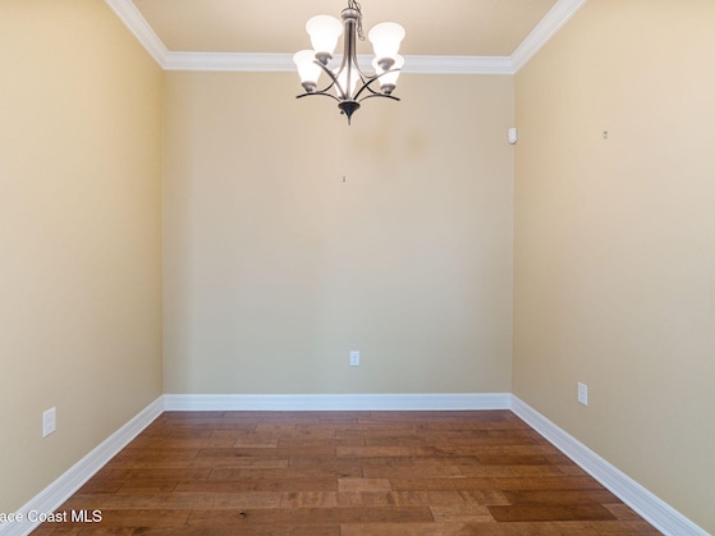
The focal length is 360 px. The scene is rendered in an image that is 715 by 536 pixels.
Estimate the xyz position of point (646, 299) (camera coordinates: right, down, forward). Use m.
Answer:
(1.41, 0.16, 1.86)

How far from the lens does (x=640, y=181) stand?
188cm

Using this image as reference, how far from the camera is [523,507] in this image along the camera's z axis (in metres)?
1.90

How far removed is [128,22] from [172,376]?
8.60 ft

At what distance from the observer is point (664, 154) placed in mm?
1754

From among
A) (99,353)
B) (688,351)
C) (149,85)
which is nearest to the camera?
(688,351)

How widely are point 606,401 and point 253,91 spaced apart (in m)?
3.26

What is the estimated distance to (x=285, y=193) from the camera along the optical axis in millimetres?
2974

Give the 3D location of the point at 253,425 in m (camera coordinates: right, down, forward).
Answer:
(-0.80, 1.20, 2.71)

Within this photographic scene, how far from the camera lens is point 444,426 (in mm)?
2797

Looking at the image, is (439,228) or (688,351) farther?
(439,228)

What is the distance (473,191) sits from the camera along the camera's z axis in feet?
10.2

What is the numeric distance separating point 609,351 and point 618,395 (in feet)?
0.77

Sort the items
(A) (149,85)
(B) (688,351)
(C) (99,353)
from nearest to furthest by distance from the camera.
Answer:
(B) (688,351), (C) (99,353), (A) (149,85)

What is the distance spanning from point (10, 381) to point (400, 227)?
259 cm

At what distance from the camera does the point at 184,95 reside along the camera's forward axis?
114 inches

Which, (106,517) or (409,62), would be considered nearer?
(106,517)

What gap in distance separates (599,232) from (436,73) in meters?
1.82

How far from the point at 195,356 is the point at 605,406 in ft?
9.42

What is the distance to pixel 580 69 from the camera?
7.57 ft

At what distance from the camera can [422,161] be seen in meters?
3.07

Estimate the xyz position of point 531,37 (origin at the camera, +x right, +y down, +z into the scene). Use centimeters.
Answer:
(127, -170, 274)

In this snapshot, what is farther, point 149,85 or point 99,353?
point 149,85
